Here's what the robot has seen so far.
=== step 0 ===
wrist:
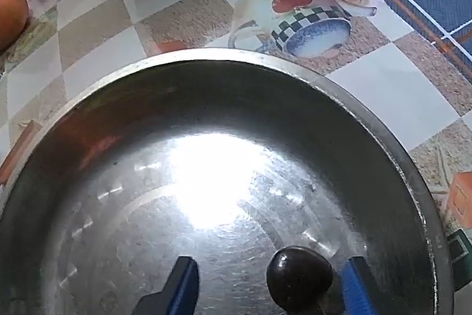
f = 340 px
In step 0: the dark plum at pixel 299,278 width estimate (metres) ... 0.03
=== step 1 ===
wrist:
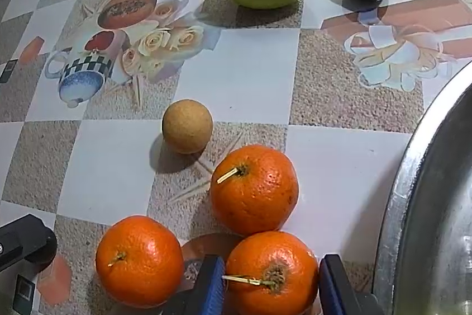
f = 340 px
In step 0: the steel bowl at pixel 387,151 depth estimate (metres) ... 0.13
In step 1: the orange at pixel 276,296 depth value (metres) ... 0.12
